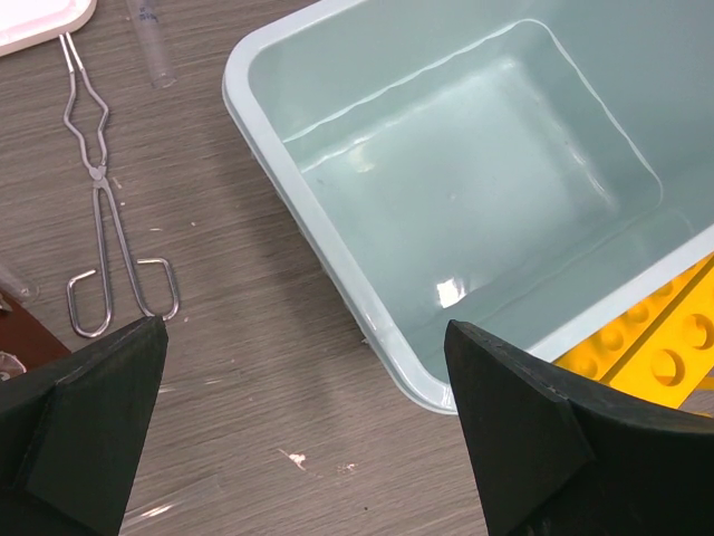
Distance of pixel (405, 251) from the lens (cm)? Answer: 37.9 cm
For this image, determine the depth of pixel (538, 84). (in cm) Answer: 42.2 cm
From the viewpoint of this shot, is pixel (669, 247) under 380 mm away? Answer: yes
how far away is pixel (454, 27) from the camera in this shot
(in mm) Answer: 341 mm
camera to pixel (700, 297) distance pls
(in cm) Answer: 31.3 cm
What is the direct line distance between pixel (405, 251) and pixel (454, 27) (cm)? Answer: 16.2 cm
